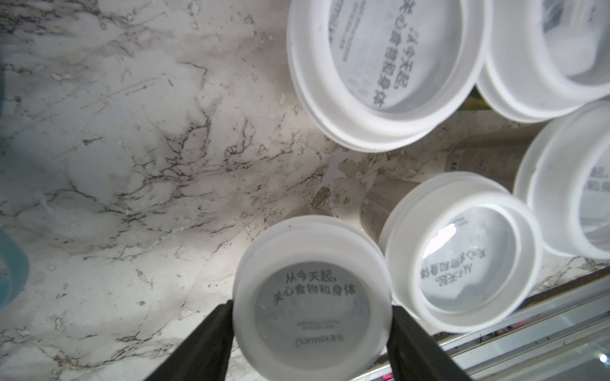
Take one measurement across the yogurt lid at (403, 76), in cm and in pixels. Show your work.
Real size: about 6.3 cm
Edge pixels: (291, 76), (477, 76)
Size in the image = 477 - 291 = 186 px
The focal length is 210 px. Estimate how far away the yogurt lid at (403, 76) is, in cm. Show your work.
Distance from the camera = focal length * real size / size in the image = 210 * 6.3 / 186 = 7.1 cm
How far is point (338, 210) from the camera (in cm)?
16.0
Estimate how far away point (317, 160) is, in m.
0.151
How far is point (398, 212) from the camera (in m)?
0.082
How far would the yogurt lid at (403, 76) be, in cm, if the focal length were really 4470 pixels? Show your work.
Distance from the camera = focal length * real size / size in the image = 4470 * 6.3 / 186 = 151.4 cm
